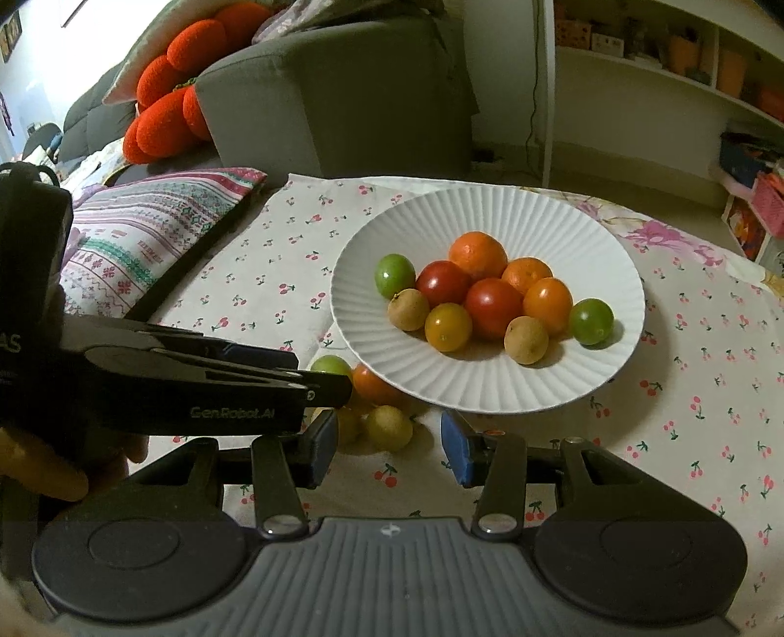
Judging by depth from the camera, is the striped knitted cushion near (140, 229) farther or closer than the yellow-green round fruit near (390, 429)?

farther

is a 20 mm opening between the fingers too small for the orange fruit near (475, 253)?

yes

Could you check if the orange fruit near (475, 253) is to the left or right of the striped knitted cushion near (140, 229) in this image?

right

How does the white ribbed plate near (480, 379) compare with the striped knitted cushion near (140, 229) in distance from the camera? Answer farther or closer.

closer

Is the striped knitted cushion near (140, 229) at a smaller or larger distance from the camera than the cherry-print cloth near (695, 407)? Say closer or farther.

farther

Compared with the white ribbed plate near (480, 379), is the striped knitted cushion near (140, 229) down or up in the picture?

up

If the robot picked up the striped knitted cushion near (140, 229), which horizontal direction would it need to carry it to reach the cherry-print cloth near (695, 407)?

right

